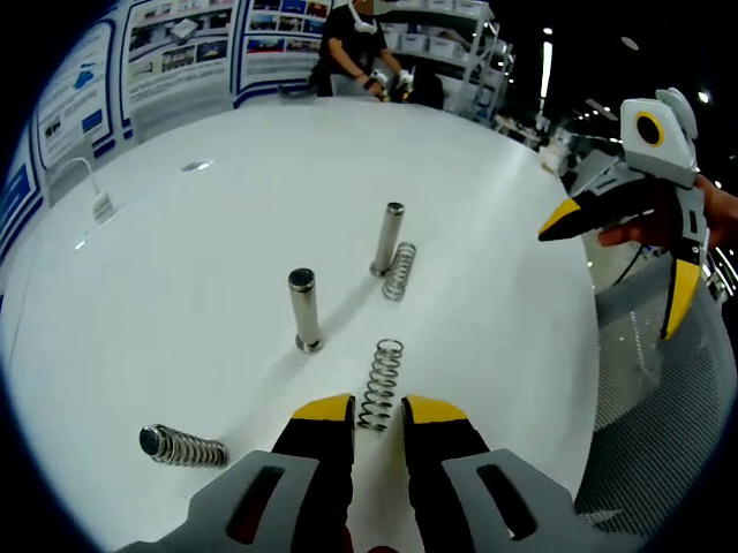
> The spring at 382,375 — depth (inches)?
5.3 in
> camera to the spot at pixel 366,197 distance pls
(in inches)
10.4 in
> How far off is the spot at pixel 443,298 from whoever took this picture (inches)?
7.1 in
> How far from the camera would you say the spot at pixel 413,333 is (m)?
0.157 m
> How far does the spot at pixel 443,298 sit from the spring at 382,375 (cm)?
7.9 cm
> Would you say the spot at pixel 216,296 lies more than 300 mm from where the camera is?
no
